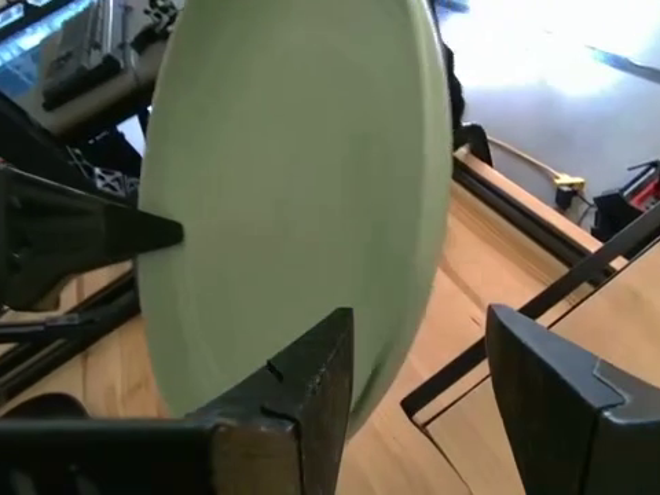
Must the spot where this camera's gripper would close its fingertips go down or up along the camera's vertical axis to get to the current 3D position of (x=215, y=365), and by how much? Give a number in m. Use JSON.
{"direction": "down", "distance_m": 0.037}

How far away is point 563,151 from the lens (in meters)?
1.674

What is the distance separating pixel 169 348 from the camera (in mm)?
234

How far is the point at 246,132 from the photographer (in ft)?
0.707

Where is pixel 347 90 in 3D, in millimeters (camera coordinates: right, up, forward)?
(6, 54, 152)

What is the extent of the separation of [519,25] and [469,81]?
20.94 inches

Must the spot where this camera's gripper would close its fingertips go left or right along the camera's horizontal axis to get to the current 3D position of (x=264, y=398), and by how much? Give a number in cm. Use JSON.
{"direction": "left", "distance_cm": 3.2}

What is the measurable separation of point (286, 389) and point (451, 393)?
0.714 ft

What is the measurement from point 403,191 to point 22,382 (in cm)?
70.1

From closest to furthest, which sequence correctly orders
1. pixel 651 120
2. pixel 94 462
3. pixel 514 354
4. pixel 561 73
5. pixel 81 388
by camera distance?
pixel 94 462, pixel 514 354, pixel 81 388, pixel 651 120, pixel 561 73

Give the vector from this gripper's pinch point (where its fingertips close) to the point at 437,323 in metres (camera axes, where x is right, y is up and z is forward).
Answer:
(0.090, -0.061, 0.347)

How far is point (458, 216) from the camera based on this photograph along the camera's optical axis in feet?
1.736

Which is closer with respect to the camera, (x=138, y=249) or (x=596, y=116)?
(x=138, y=249)

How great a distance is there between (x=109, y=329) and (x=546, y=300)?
59.4 centimetres

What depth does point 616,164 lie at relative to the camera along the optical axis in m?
1.531

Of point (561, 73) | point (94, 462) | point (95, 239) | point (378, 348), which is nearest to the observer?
point (94, 462)

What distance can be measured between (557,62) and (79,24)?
1.977 metres

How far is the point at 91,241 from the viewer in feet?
0.730

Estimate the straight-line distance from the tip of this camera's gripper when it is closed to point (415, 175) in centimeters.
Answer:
3.8

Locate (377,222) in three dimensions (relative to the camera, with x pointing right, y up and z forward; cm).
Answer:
(1.5, 0.8, 13.6)

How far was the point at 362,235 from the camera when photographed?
146 millimetres

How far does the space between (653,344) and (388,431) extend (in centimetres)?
24.9

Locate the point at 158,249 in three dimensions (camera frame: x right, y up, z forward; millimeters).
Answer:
(-89, -1, 246)

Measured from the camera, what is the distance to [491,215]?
20.09 inches

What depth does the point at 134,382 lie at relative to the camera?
0.574 m

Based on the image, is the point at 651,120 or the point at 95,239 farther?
the point at 651,120
